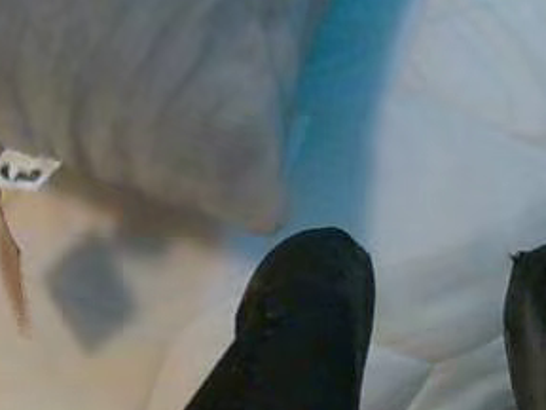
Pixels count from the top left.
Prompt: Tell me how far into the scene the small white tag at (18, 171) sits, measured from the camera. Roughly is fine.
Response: 28 centimeters.

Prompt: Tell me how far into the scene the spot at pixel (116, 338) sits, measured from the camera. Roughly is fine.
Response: 33 centimeters.

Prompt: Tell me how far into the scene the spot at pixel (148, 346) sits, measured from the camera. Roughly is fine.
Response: 33 centimeters.

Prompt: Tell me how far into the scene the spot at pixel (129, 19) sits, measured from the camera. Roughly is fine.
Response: 23 centimeters.

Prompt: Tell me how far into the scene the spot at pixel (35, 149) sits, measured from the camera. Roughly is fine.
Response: 27 centimeters.

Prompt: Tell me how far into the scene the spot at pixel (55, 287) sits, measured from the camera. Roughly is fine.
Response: 34 centimeters.

